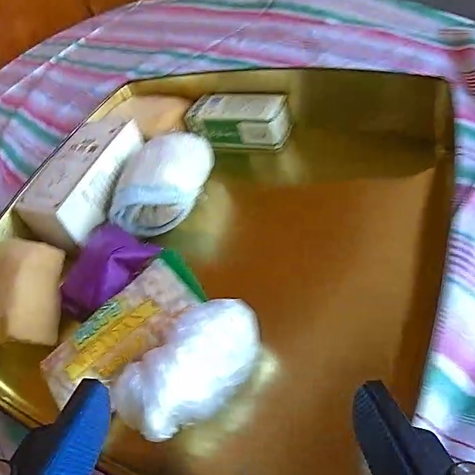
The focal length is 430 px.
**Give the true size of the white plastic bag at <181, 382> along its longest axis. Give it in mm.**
approximately 75 millimetres

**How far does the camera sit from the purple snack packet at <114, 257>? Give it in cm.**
approximately 24.7 centimetres

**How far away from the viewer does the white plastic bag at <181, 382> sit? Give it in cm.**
approximately 17.6 centimetres

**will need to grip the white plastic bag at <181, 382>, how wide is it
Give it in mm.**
approximately 38 millimetres

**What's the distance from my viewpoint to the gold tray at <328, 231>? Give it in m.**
approximately 0.254 metres

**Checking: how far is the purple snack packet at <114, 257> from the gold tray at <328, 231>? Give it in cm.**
approximately 12.8 centimetres

